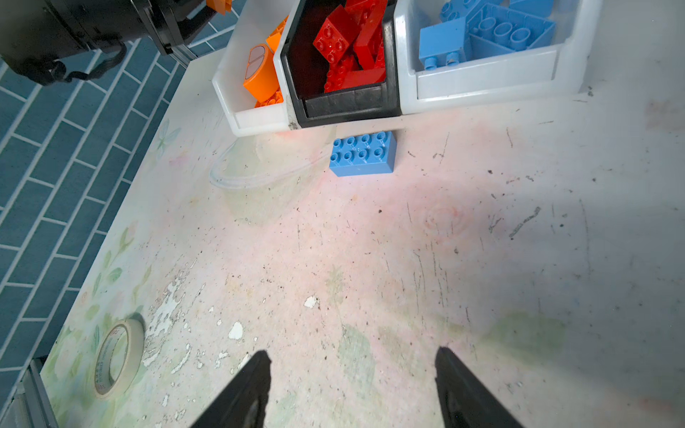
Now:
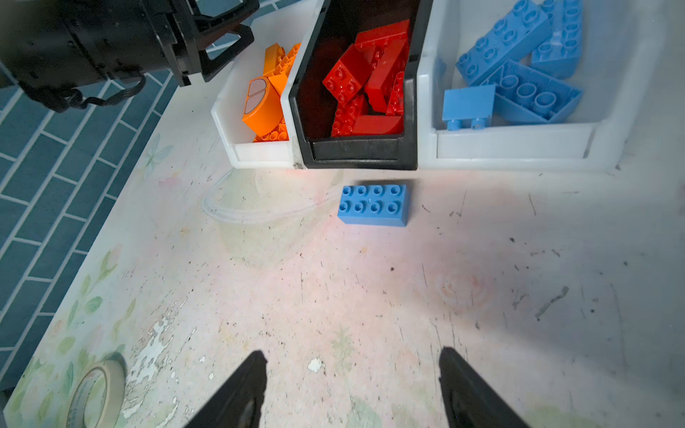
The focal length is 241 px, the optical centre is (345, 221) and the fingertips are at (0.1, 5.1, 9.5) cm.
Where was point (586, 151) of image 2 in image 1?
[553, 73]
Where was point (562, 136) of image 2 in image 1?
[530, 61]
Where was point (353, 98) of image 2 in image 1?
[343, 58]
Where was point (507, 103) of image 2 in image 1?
[484, 42]
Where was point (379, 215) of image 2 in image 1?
[366, 161]
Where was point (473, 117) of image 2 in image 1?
[447, 52]
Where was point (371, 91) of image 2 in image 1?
[359, 49]
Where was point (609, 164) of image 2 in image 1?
[576, 85]
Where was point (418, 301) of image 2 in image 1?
[403, 236]
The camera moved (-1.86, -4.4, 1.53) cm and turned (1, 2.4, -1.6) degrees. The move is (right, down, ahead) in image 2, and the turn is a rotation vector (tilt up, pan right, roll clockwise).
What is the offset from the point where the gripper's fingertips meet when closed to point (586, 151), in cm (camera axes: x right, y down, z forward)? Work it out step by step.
In image 1: (553, 73)
Lens distortion: small, but non-square pixels can throw off triangulation
Depth ~ 15.3 cm
Right of the camera ~ 15.3 cm
Down from the camera ~ -4.2 cm
From the fingertips = (right, down, depth) - fingertips = (15.3, -4.2, 15.3) - (0.1, 5.1, 9.5) = (15.2, -9.3, 5.8) cm
Would the fingertips close on that exact spot? no
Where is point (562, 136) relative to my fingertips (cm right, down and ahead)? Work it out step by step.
In image 1: (530, 61)
Lens distortion: small, but non-square pixels can throw off triangulation
Depth ~ 15.6 cm
Right of the camera ~ 14.1 cm
Down from the camera ~ -5.2 cm
From the fingertips = (right, down, depth) - fingertips = (14.1, -5.2, 15.6) - (0.1, 5.1, 9.5) = (14.0, -10.3, 6.1) cm
Would the fingertips close on that exact spot? no
